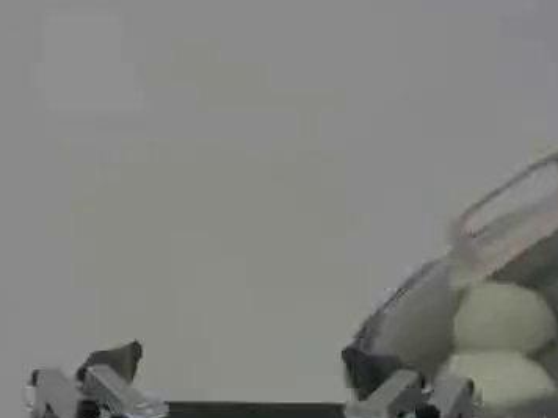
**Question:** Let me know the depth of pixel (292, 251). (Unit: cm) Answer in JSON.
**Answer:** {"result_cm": 60.1}

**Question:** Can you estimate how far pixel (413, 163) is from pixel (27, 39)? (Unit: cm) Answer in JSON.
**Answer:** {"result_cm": 46.1}

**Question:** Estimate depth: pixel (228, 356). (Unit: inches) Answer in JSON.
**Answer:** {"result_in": 23.5}

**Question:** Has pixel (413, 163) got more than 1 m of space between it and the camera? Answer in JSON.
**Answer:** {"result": false}

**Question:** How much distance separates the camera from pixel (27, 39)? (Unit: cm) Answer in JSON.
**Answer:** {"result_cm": 56.3}

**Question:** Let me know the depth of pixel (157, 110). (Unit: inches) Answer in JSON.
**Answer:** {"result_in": 22.8}

